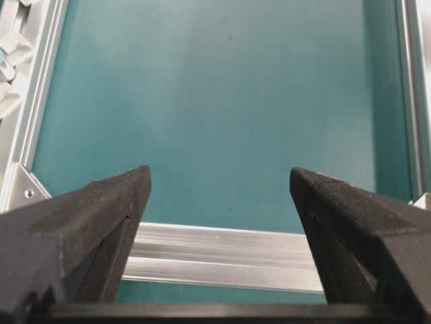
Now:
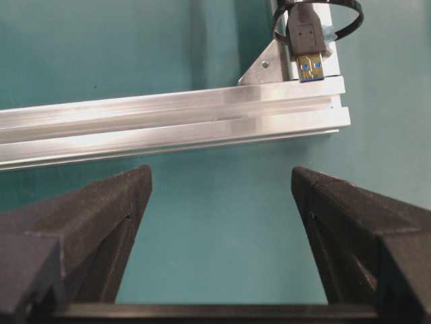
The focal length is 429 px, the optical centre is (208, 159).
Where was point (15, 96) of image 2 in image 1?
[149, 204]
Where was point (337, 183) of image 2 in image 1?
on the gripper
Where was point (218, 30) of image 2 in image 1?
[356, 171]
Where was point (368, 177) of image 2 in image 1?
out of view
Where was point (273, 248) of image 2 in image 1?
out of view
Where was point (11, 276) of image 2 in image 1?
on the gripper
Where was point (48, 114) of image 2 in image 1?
[189, 235]
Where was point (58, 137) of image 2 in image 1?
[194, 259]
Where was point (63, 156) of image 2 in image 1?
[197, 281]
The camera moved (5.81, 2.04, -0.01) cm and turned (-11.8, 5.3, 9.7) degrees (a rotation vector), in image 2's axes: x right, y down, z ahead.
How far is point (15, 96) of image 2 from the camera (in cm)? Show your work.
In image 1: (149, 204)
Lens distortion: small
With the camera's turn undone = (149, 204) rotated by (11.8, -5.3, -9.7) degrees = (109, 129)
Parallax in x = 109 - 15 = 94 px
Pixels from centre = 109 - 208 = -99 px
Depth = (focal length * move right - pixels from centre * move ahead) / parallax = (429 * 5.81 - (-99) * (-0.01)) / 94 = (2492.49 - 0.99) / 94 = 2491.5 / 94 = 26.5 cm
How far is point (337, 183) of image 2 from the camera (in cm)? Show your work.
In image 1: it moves with the camera, so can't triangulate
Depth ~ 13.3 cm
